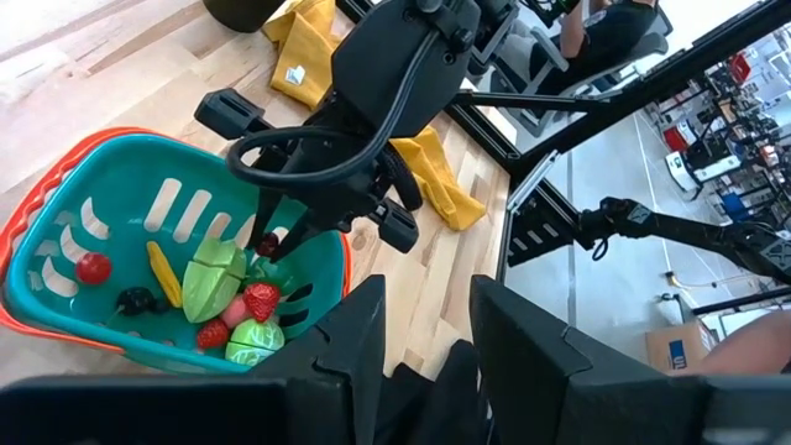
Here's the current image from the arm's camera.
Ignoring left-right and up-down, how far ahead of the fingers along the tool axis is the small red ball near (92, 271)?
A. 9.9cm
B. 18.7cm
B.
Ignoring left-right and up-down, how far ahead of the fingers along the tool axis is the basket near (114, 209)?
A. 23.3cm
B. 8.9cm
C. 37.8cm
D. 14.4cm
A.
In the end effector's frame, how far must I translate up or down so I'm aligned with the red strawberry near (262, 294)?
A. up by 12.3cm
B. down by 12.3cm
B.
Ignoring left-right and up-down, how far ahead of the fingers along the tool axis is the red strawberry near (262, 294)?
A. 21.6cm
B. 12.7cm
A.
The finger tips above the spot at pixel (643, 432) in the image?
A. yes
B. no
A.
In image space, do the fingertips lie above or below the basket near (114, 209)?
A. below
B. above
A.
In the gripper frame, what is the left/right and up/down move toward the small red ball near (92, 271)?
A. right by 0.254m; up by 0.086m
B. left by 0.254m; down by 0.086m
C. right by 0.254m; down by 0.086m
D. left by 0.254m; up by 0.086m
B.
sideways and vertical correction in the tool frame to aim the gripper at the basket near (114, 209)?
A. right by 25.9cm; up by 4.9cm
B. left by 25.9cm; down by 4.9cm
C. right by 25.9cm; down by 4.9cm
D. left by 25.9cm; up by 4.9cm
B.
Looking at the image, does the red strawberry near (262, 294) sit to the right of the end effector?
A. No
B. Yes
A.
